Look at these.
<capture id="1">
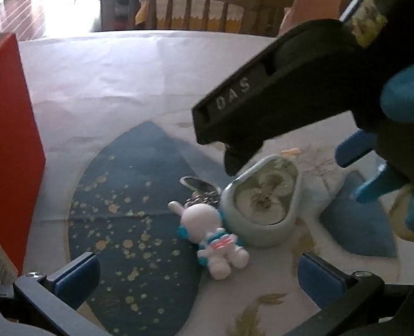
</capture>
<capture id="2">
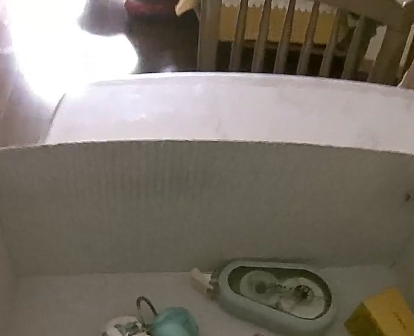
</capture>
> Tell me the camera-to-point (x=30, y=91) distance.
~185.6 cm
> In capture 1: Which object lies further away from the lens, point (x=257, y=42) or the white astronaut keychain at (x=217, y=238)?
Point (x=257, y=42)
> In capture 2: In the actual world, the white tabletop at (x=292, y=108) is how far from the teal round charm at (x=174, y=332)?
~31.0 cm
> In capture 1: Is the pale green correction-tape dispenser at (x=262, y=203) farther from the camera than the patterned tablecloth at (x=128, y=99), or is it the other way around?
The patterned tablecloth
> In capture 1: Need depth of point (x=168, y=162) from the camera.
~23.6 cm
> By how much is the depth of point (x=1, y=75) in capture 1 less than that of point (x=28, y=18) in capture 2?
232.7 cm
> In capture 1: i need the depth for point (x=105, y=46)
~37.5 cm
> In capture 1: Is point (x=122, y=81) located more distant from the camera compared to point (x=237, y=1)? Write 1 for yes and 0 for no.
0
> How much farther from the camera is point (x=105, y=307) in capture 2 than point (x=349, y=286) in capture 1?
17.2 cm
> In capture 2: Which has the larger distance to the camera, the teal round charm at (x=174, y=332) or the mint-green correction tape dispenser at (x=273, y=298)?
The mint-green correction tape dispenser
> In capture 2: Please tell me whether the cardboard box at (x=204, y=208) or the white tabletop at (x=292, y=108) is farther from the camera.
The white tabletop
